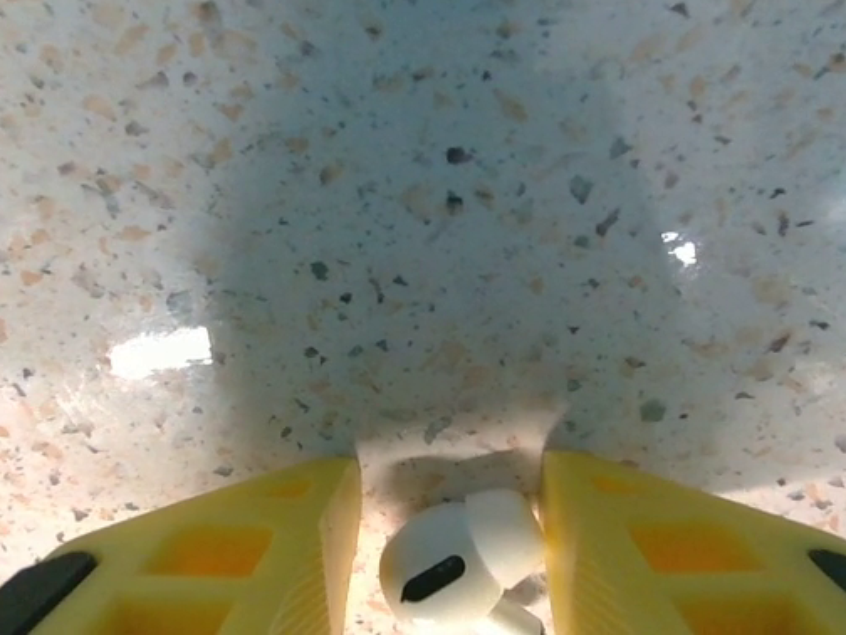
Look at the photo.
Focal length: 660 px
Measured from the camera, the white earbud at pixel column 459, row 560 is 0.08m away.
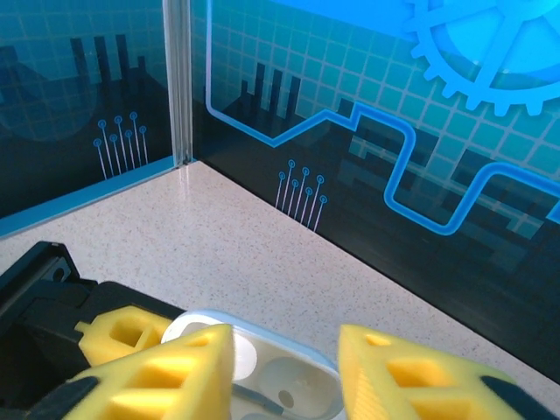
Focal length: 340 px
Measured from the camera, the case at pixel column 293, row 388 is 0.10m away.
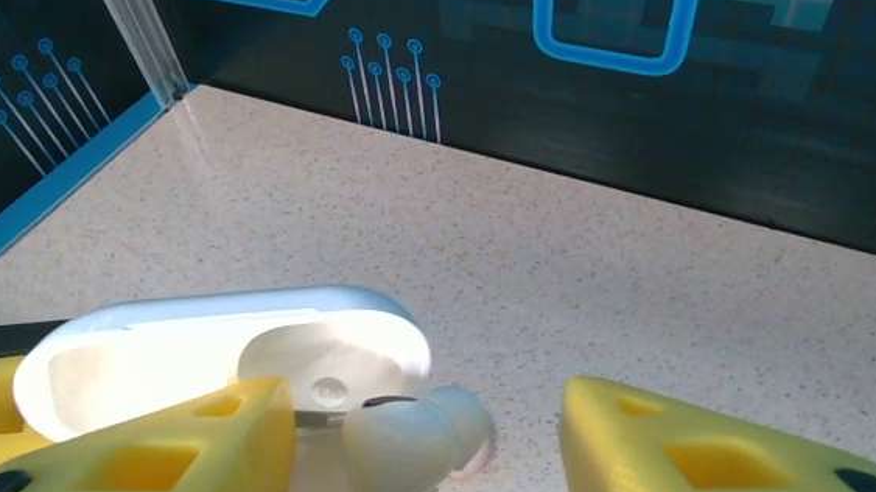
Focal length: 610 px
Measured from the camera, the earbud at pixel column 406, row 436 is 0.09m away.
